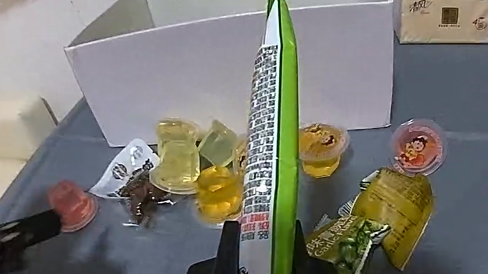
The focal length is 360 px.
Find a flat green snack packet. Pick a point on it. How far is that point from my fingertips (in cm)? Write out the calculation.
Where the fingertips would meet: pixel (260, 238), depth ≈ 12.9 cm
Flat green snack packet: pixel (274, 157), depth ≈ 10.3 cm
Forward = object depth - fingertip depth = 10.3 - 12.9 = -2.6 cm
Right of the fingertips ≈ 0.4 cm
Down from the fingertips ≈ -3.1 cm
Total distance = sqrt(forward^2 + right^2 + down^2) = sqrt((-2.6)^2 + 0.4^2 + (-3.1)^2) = 4.1 cm
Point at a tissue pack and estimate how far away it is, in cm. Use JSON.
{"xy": [443, 13], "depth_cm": 39.3}
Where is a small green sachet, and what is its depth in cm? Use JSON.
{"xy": [346, 238], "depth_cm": 20.0}
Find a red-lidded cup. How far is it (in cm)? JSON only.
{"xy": [419, 146], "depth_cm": 25.9}
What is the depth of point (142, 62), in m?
0.29
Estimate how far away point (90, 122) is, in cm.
40.8
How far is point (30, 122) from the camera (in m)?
0.78
